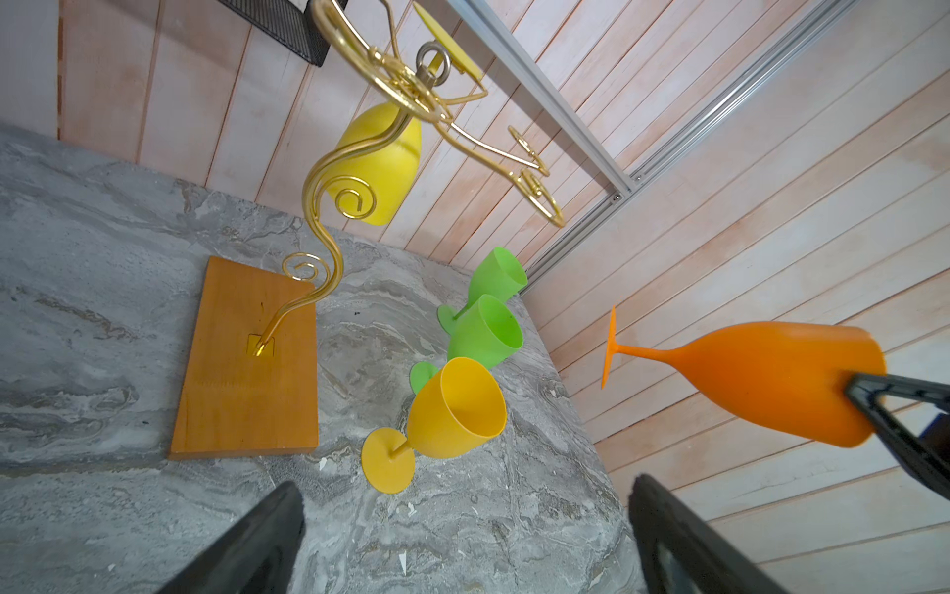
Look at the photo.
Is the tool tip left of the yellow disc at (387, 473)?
No
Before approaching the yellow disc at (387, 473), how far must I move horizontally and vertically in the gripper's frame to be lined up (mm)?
Left by 93 mm, then down by 256 mm
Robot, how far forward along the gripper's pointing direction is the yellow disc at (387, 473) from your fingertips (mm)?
204 mm
